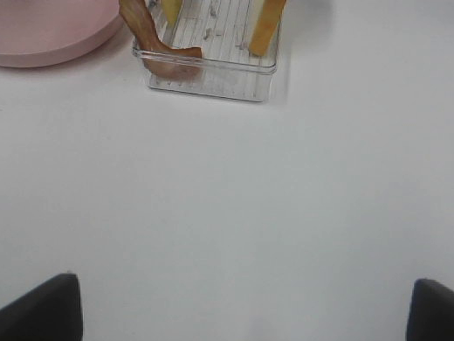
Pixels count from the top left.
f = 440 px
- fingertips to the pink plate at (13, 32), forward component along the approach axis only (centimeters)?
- Roughly 38.0 cm
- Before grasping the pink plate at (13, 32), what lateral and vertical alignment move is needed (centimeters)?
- Left by 23.1 cm and up by 6.5 cm
